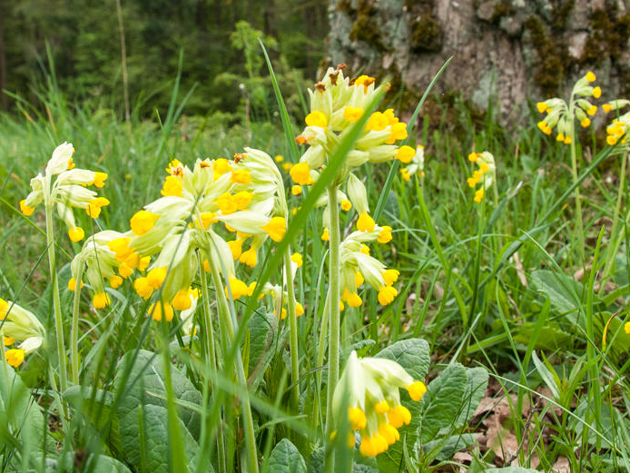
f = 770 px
Would you mind estimating how wide the yellow flower bunch at (x=199, y=228) is? I need it in cm. Tell me briefly.
My estimate is 5.5 centimetres.
Is the yellow flower bunch at (x=199, y=228) or the crinkled basal leaf at (x=152, y=386) the nearer one? Tell me briefly.
Going with the yellow flower bunch.
Looking at the yellow cowslip flower at (x=377, y=399), how wide is it? I need it in cm. Tell me briefly.
I'd say 3.2 centimetres.
Test: the crinkled basal leaf at (x=152, y=386) width greater than 6.8 centimetres? Return a boolean.
false
How much distance lies between the green stem at (x=333, y=303) and the yellow flower bunch at (x=199, y=228), point to point? I need it in cm. Tell me briefly.
Straight line: 5.7 centimetres.
